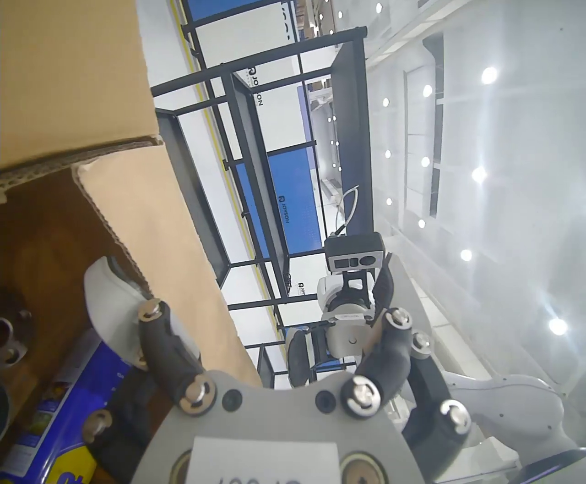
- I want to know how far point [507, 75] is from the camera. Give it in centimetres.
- 257.3 centimetres
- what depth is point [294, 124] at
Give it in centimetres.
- 255.3 centimetres
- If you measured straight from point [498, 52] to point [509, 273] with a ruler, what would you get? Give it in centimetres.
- 324.4 centimetres
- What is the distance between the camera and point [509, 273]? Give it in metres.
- 3.339 metres
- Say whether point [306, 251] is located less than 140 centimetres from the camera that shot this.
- no
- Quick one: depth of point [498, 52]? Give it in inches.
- 100.1 inches
